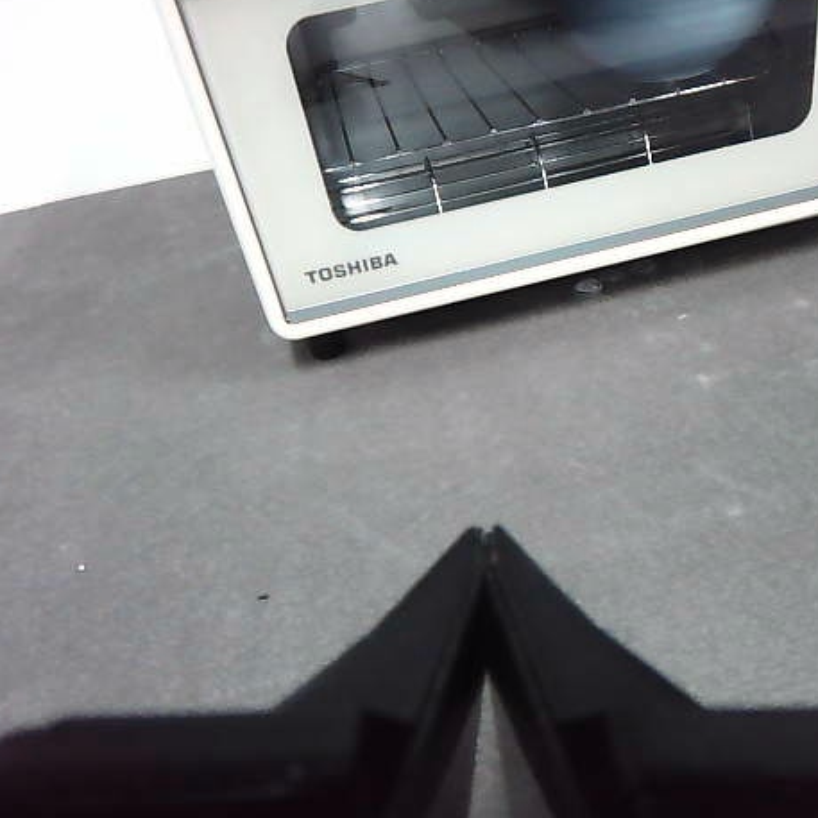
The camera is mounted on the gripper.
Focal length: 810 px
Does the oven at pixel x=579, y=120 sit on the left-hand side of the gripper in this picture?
Nope.
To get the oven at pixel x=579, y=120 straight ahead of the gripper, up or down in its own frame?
Up.
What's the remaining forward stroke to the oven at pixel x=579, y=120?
10 in.
